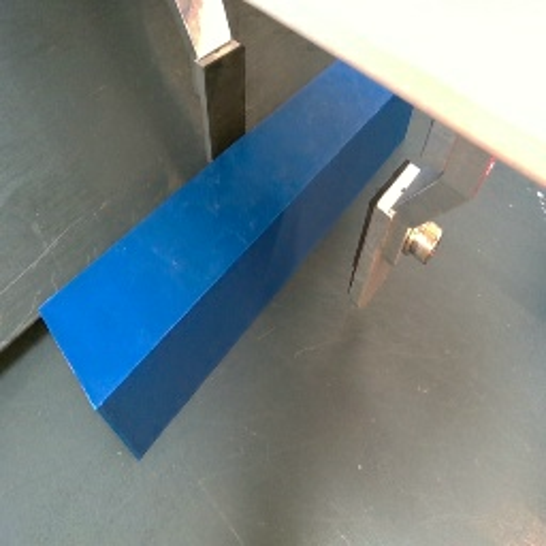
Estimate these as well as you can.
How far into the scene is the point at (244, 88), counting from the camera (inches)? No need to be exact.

7 inches

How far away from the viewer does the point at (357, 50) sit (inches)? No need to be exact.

3 inches

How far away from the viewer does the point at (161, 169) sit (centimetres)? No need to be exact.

16 centimetres

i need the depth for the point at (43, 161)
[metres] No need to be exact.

0.14 metres

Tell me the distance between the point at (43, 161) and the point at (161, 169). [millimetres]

49 millimetres

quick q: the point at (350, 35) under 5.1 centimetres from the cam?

no

